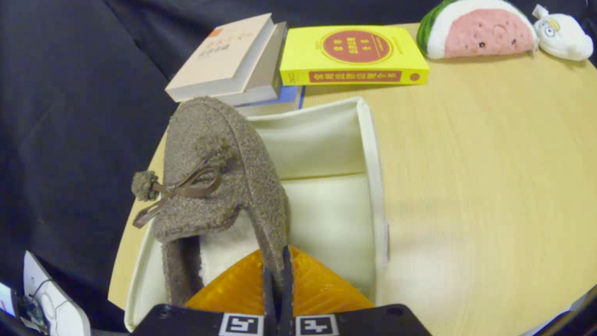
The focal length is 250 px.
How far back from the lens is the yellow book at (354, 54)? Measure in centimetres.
41.7 cm

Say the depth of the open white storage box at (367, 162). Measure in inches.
7.0 in

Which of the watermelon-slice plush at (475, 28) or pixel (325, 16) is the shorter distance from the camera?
the watermelon-slice plush at (475, 28)

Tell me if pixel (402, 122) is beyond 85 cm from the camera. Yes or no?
no

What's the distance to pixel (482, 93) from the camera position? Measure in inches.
14.3 in

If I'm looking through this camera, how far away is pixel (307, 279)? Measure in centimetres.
11.1 cm

